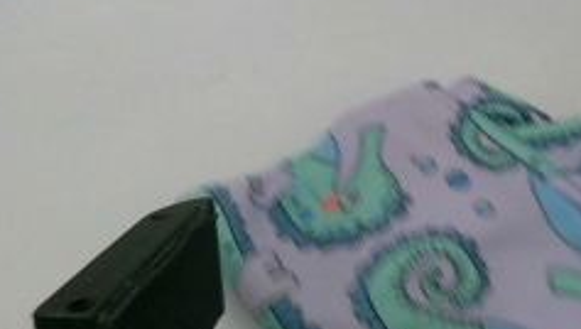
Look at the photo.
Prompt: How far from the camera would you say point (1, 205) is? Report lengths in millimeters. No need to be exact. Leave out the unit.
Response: 232

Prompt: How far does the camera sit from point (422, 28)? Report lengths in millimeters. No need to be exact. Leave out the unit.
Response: 301

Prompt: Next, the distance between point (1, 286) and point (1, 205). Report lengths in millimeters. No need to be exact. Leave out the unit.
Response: 40

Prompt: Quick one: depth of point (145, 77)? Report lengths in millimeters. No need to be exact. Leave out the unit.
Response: 284

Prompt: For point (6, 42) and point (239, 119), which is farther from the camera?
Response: point (6, 42)

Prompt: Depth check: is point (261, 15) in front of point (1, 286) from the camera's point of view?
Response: no

